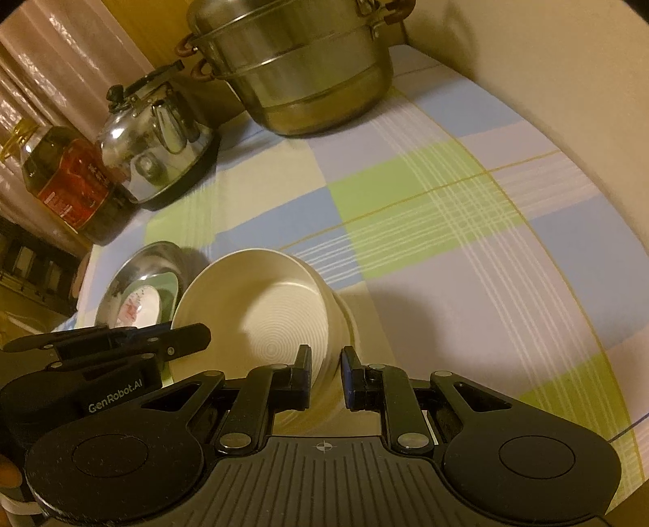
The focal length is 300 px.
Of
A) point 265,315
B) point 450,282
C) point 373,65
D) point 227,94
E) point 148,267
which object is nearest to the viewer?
point 265,315

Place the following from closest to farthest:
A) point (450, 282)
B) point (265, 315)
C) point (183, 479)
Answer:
point (183, 479) → point (265, 315) → point (450, 282)

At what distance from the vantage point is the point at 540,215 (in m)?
0.243

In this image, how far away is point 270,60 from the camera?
1.020ft

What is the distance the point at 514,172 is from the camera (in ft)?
0.903

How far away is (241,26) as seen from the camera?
26.8 centimetres

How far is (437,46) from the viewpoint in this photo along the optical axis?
41.0cm

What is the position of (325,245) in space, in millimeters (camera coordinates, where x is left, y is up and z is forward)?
(-4, 36, 324)

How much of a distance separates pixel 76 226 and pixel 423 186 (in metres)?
0.653

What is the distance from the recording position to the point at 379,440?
5.7 centimetres

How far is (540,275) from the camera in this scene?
0.723 ft

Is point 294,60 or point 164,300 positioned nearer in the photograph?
point 294,60

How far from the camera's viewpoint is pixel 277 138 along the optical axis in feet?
1.533

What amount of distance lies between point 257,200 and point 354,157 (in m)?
0.145

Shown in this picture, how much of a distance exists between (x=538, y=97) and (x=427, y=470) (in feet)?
1.401

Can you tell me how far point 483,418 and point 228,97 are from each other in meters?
0.680

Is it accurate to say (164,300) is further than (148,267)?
No

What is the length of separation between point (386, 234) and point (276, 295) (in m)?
0.154

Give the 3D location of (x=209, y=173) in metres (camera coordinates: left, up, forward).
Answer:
(0.204, 0.193, 0.499)

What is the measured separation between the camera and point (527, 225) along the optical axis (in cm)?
24.5

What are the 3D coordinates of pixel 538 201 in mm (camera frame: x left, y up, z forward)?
(-225, 82, 250)

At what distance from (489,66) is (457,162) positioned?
204mm

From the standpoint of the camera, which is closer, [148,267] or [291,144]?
[148,267]
